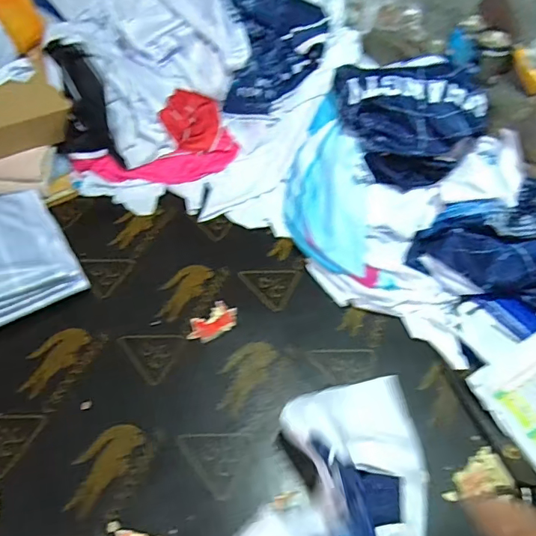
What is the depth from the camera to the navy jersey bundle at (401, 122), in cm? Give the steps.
Edge pixels: (338, 115), (488, 115)
True size across the line of sight ≈ 22.9 cm
Size in pixels = 488 − 338 = 150 px
Focal length ≈ 480 px
Depth = focal length × true size / size in pixels = 480 × 22.9 / 150 = 73.3 cm
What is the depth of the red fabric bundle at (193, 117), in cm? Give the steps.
Edge pixels: (189, 91), (189, 152)
True size across the line of sight ≈ 11.1 cm
Size in pixels = 152 − 91 = 61 px
Depth = focal length × true size / size in pixels = 480 × 11.1 / 61 = 87.3 cm
